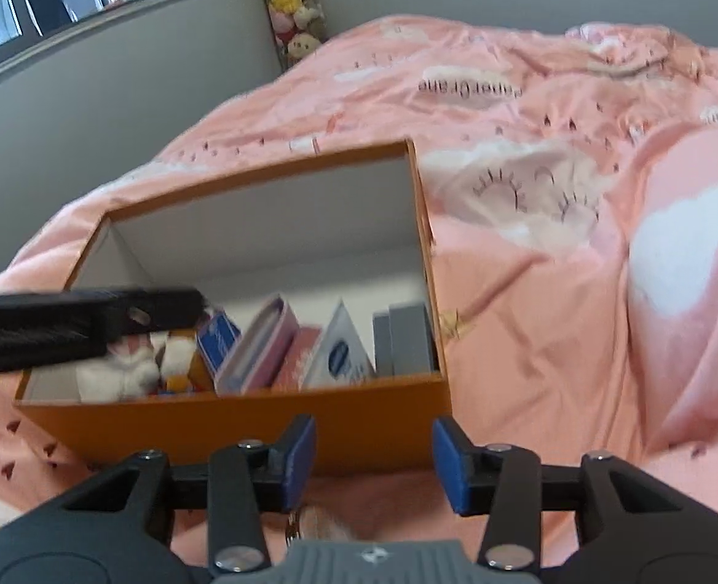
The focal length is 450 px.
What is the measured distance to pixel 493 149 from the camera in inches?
18.44

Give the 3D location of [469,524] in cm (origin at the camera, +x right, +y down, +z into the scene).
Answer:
(6.3, 13.3, 23.6)

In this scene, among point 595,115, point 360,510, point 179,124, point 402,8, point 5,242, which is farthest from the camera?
point 402,8

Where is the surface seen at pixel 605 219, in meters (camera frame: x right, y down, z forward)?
(0.230, -0.071, 0.387)

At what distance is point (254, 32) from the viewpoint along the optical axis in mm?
2002

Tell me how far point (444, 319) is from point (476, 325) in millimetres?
26

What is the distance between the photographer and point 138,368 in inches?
12.51

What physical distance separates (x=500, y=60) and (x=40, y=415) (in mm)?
830

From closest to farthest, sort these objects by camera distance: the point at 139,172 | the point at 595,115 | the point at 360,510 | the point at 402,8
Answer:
the point at 360,510, the point at 595,115, the point at 139,172, the point at 402,8

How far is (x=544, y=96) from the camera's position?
0.617 m

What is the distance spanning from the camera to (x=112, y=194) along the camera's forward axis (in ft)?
1.600

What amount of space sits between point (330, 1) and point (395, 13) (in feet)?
1.176

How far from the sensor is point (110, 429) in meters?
0.262

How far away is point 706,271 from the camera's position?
0.212 meters

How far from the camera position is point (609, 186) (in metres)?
0.427

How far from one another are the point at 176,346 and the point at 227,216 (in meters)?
0.137

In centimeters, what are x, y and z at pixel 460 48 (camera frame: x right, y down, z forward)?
(19.6, -48.4, 80.6)

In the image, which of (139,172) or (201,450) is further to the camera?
(139,172)

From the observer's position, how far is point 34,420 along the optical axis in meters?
0.267

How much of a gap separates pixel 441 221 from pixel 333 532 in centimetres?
32.6

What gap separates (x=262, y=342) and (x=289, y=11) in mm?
2226

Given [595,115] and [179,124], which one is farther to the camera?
[179,124]

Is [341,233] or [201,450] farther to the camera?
[341,233]
